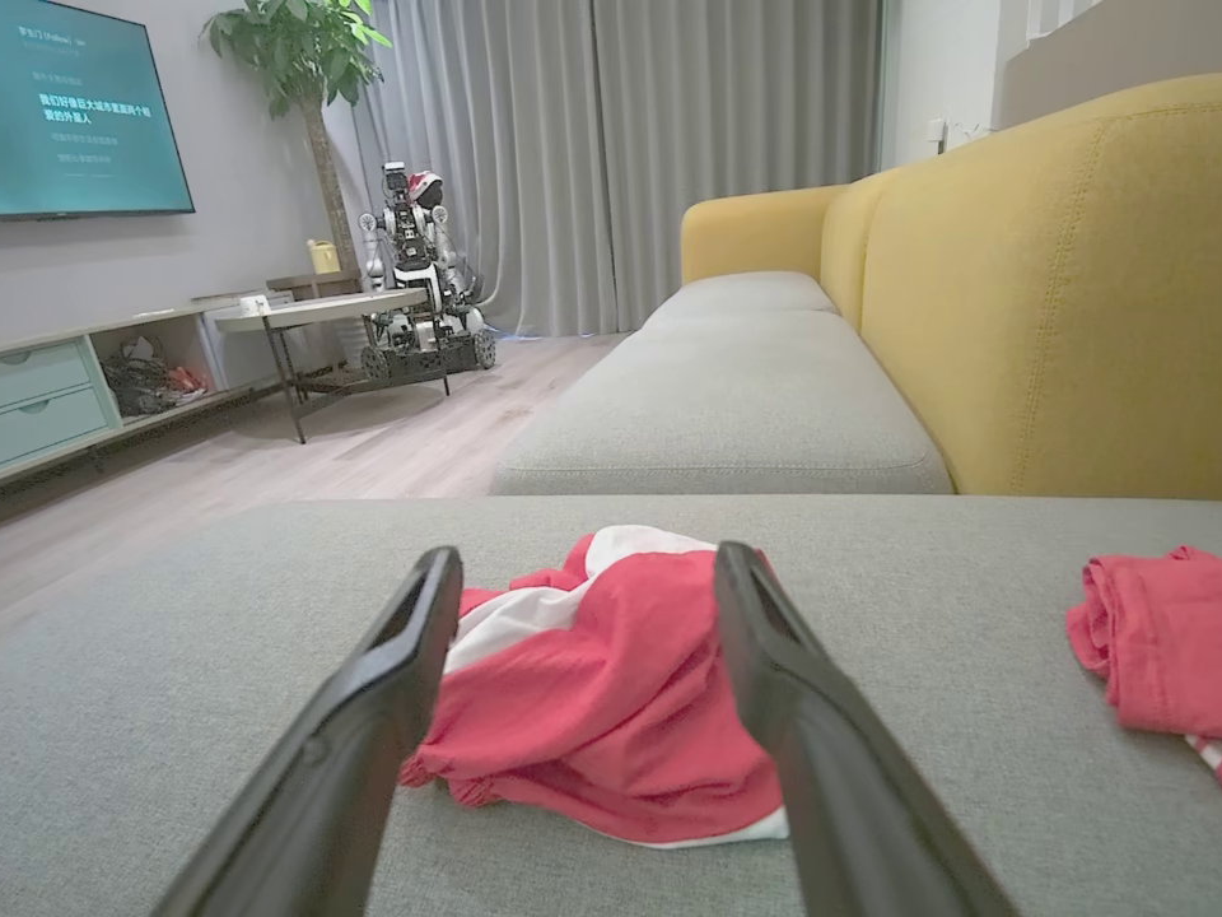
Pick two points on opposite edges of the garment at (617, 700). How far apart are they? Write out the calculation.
Physical size ≈ 12.9 cm
Edges: (589, 827), (656, 530)
Size in pixels = √((656 - 589)² + (827 - 530)²) = 304 px
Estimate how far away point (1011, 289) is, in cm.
58.5
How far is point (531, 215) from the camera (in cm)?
387.3
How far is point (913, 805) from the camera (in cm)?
6.3
